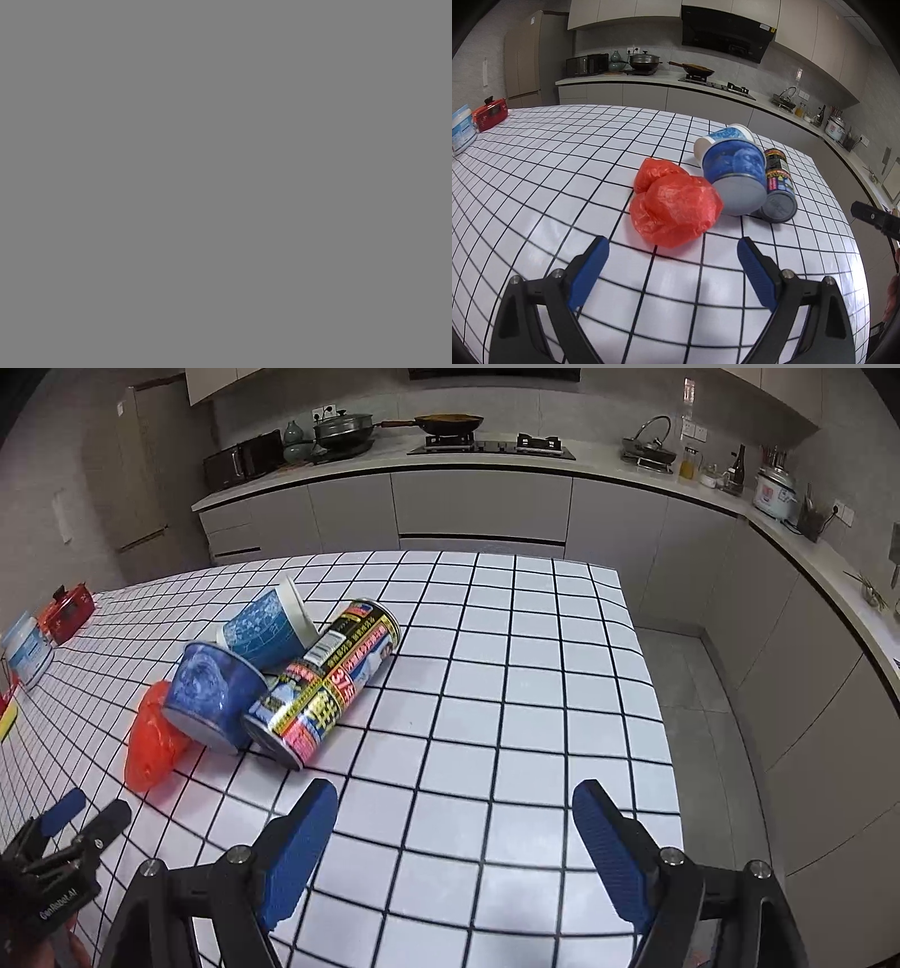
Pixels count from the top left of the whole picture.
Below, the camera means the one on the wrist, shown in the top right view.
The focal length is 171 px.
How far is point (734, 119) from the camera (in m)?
1.324
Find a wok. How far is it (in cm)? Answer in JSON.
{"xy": [698, 70], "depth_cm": 127.6}
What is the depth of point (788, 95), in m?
1.378
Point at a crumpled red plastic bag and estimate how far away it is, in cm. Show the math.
Location: (675, 204)
Opposite edges: (639, 234), (710, 184)
Apparent span = sqrt((710 - 639)^2 + (234 - 184)^2) = 87 px
Physical span ≈ 7.5 cm
Distance from the camera = focal length * physical span / apparent span = 171 * 7.5 / 87 = 14.7 cm
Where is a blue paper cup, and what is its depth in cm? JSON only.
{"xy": [735, 173], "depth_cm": 14.7}
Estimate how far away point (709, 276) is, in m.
0.138
